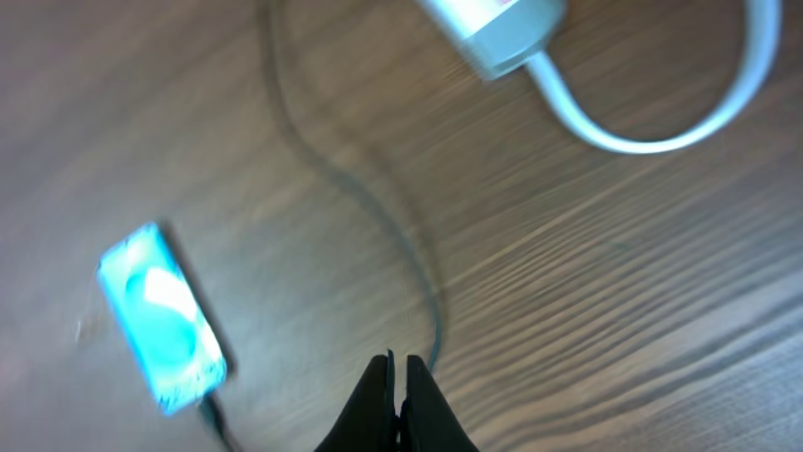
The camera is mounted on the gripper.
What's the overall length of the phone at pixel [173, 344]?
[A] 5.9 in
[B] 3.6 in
A
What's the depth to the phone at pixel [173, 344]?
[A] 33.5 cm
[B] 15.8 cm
A
